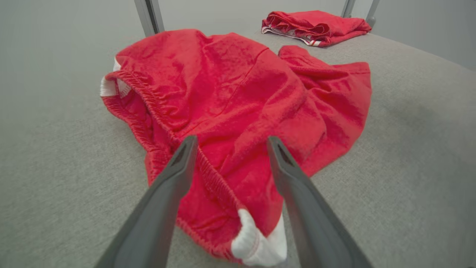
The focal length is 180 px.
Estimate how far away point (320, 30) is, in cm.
34.4
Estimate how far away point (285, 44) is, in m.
0.367
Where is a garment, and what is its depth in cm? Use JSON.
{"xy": [319, 28], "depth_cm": 34.2}
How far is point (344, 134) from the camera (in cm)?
18.2
